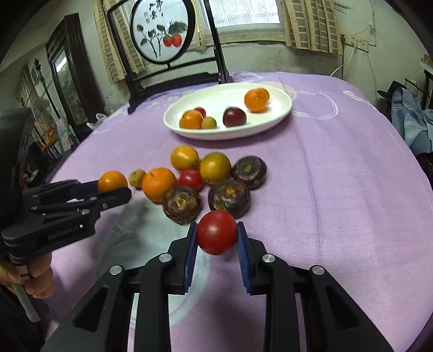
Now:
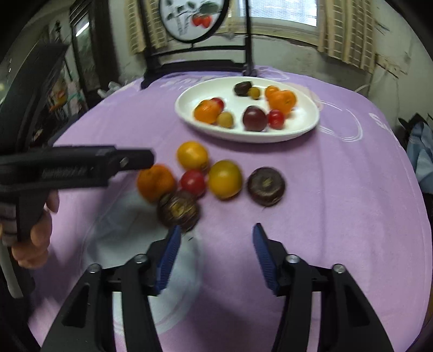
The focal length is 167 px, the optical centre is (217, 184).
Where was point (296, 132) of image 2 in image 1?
[272, 120]
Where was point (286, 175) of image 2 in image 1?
[271, 158]
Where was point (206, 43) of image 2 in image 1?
[181, 61]
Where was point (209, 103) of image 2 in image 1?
[192, 113]
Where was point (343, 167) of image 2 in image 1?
[323, 141]
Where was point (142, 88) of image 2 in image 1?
[129, 113]
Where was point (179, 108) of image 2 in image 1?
[166, 122]
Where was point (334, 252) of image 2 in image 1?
[329, 213]
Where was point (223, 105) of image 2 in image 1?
[205, 112]
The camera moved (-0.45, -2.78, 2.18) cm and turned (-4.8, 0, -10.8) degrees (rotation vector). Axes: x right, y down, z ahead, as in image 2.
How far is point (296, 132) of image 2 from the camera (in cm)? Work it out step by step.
Same point in image 1: (272, 120)
Lens distortion: too large to triangulate
Depth by eye ≈ 18.9 cm
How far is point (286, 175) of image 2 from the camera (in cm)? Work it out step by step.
Same point in image 1: (271, 158)
Lens distortion: too large to triangulate
Depth by eye ≈ 19.2 cm
